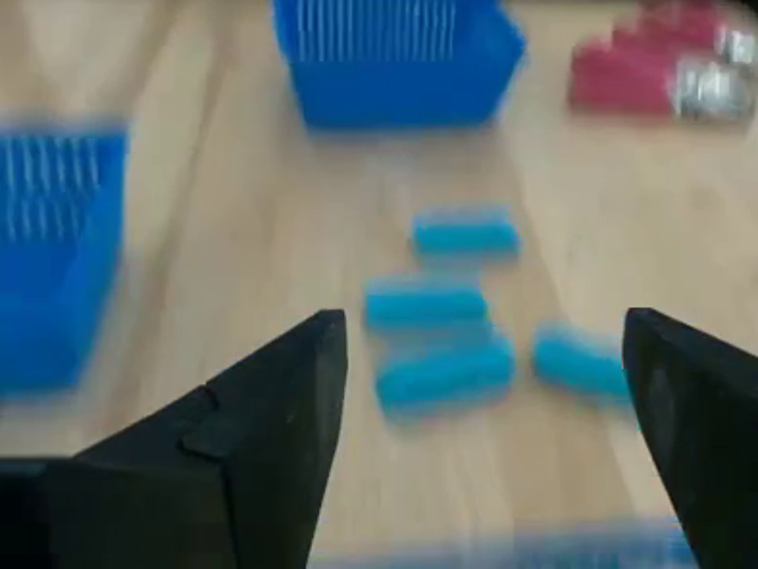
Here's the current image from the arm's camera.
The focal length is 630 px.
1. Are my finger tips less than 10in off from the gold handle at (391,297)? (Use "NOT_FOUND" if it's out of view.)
NOT_FOUND
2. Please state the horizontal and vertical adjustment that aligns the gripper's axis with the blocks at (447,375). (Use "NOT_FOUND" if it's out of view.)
0.1in left and 3.5in down to line up with the blocks at (447,375).
